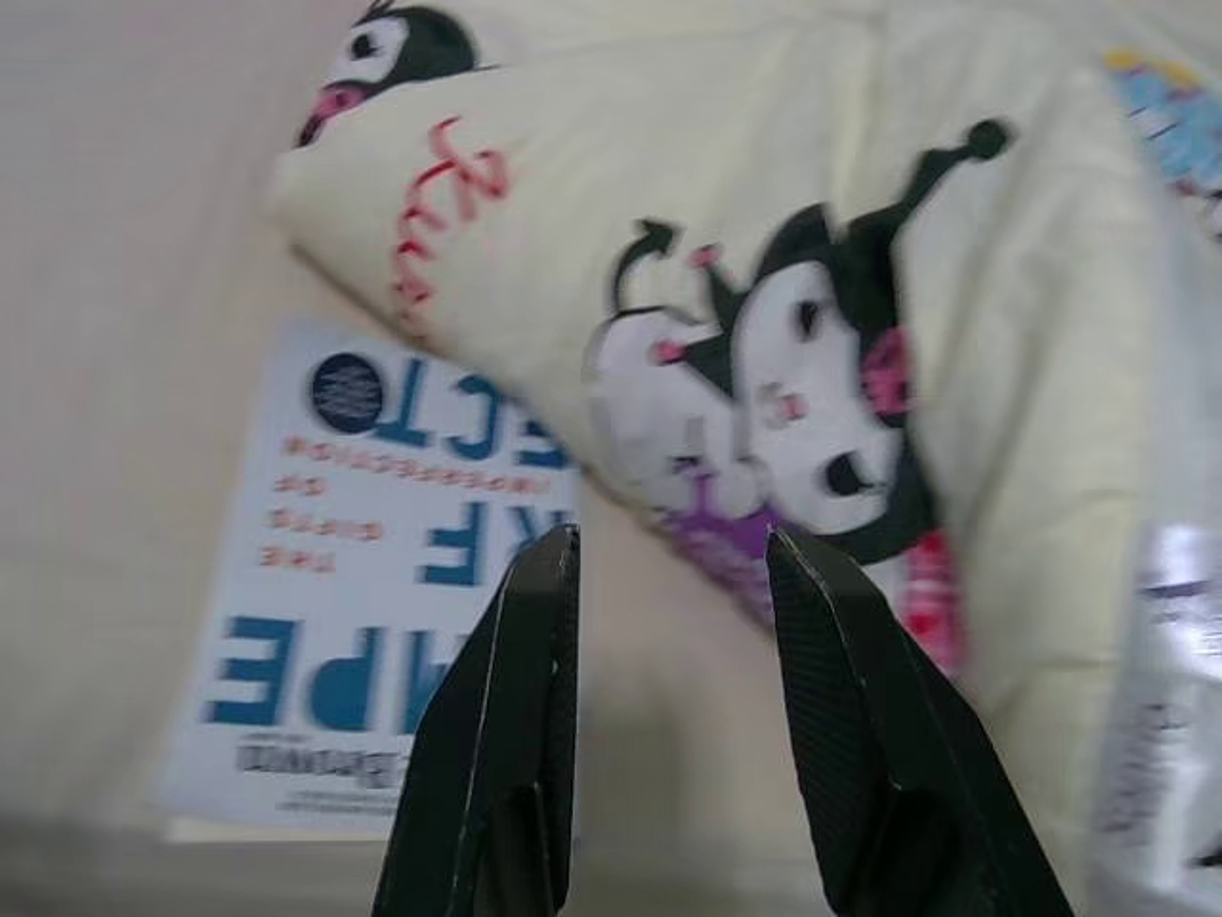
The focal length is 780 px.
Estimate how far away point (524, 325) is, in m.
0.334
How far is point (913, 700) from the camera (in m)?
0.075
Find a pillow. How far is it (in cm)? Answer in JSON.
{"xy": [821, 272], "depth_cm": 31.0}
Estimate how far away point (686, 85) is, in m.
0.357
